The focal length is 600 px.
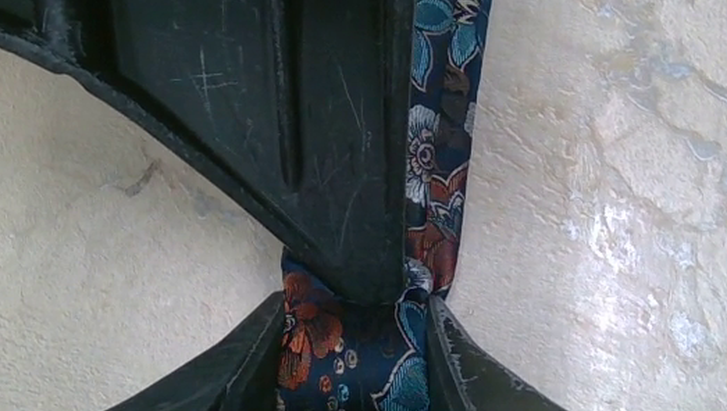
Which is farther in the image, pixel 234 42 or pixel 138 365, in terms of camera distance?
pixel 138 365

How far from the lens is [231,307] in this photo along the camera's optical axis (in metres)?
0.158

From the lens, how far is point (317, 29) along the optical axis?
0.100 metres

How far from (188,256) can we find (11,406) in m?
0.056

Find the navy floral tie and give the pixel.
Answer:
[441, 71]

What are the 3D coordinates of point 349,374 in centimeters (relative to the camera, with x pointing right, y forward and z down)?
(-0.3, 13.0, 3.7)

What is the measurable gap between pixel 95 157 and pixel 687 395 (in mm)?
171

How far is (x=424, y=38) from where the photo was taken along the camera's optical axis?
160 millimetres

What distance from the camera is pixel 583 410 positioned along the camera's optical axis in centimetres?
14.7

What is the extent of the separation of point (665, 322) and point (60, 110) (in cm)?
17.9

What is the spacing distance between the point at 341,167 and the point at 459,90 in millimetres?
64

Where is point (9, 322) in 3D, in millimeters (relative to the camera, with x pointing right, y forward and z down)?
(-92, 159, 31)

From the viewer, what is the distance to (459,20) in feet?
0.553

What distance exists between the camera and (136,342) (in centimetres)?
15.6

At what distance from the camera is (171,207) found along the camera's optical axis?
16.8 cm

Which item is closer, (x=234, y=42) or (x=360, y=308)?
(x=234, y=42)

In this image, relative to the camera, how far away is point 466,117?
163 mm

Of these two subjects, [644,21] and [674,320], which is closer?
[674,320]
